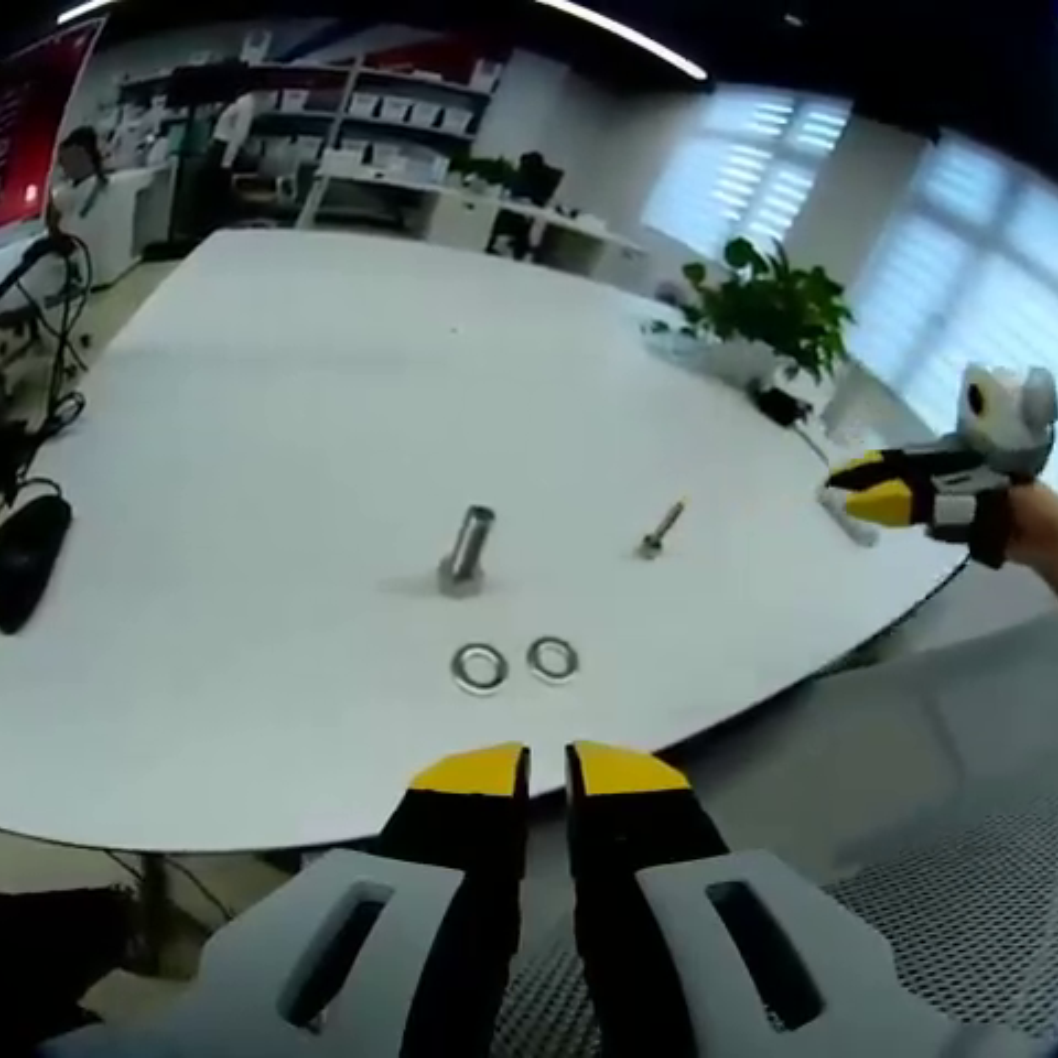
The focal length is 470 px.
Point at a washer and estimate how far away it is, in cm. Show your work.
Pixel: (479, 651)
Endpoints: (452, 668), (508, 668)
Apparent size = 508 - 452 = 56 px
True size ≈ 3.5 cm
Depth = focal length * true size / apparent size = 470 * 3.5 / 56 = 29.4 cm
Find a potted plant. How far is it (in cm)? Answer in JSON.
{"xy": [772, 309], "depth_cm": 81.6}
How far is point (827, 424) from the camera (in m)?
1.080
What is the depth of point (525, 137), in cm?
380.4
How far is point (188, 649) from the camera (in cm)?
21.5
